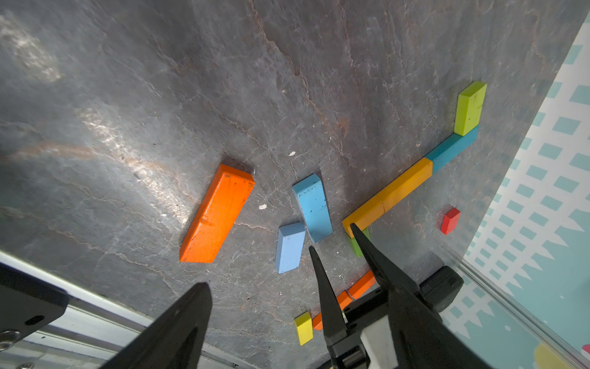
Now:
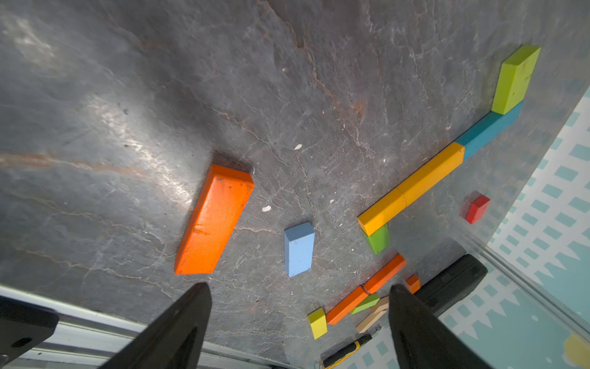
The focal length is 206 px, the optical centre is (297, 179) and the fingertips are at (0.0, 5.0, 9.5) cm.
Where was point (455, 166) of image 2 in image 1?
[426, 178]
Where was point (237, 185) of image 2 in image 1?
[241, 182]
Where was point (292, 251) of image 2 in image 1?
[284, 246]
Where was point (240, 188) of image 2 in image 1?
[243, 184]
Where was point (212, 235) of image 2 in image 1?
[215, 227]
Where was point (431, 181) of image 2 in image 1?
[405, 190]
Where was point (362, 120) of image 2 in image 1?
[345, 134]
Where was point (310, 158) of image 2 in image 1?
[301, 164]
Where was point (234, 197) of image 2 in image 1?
[238, 192]
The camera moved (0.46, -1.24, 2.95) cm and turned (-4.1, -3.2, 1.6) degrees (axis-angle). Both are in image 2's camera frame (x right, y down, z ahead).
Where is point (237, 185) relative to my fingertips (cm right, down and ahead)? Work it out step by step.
Same point in image 1: (241, 182)
Lens distortion: small
Without the rotation = (241, 182) rotated by (4.1, 3.2, -1.6) degrees = (253, 169)
Shift in x = 253 - 237 = 16 px
Pixels from centre = 253 - 297 = -44 px
Depth = (focal length * move right - pixels from centre * move ahead) / shift = (206 * 0.46 - (-44) * 2.95) / 16 = (94.76 - (-129.8)) / 16 = 224.56 / 16 = 14.0 cm
Right of the camera = (x - centre x) * depth / focal length = (237 - 297) * 14.0 / 206 = -4.1 cm
Down from the camera = (y - centre y) * depth / focal length = (185 - 179) * 14.0 / 206 = 0.4 cm
Offset = (right, down, depth) - fingertips = (-4.1, 0.4, 14.0) - (0.0, 5.0, 9.5) = (-4.1, -4.6, 4.5) cm
Between the fingers? no
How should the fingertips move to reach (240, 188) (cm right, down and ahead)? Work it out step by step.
Same point in image 1: (243, 184)
Lens distortion: small
Without the rotation = (243, 184) rotated by (4.1, 3.2, -1.6) degrees = (255, 171)
Shift in y = 171 - 188 = -17 px
Pixels from centre = 171 - 179 = -8 px
Depth = (focal length * move down - pixels from centre * move ahead) / shift = (206 * (-1.24) - (-8) * 2.95) / (-17) = (-255.44 - (-23.6)) / (-17) = -231.84 / (-17) = 13.6 cm
Right of the camera = (x - centre x) * depth / focal length = (240 - 297) * 13.6 / 206 = -3.8 cm
Down from the camera = (y - centre y) * depth / focal length = (188 - 179) * 13.6 / 206 = 0.6 cm
Offset = (right, down, depth) - fingertips = (-3.8, 0.6, 13.6) - (0.0, 5.0, 9.5) = (-3.8, -4.4, 4.1) cm
Between the fingers? no
